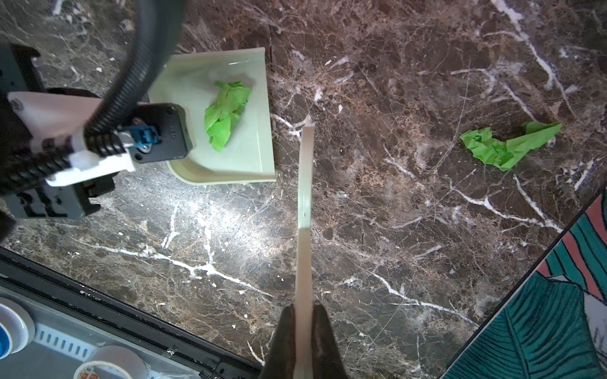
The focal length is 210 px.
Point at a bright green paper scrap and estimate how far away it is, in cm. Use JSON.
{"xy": [222, 115], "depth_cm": 22.2}
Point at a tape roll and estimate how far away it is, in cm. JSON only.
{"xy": [114, 359], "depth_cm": 31.5}
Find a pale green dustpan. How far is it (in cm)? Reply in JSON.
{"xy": [243, 163], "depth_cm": 27.2}
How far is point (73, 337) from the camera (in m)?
0.330
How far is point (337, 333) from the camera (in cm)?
33.9
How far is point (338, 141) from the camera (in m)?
0.271
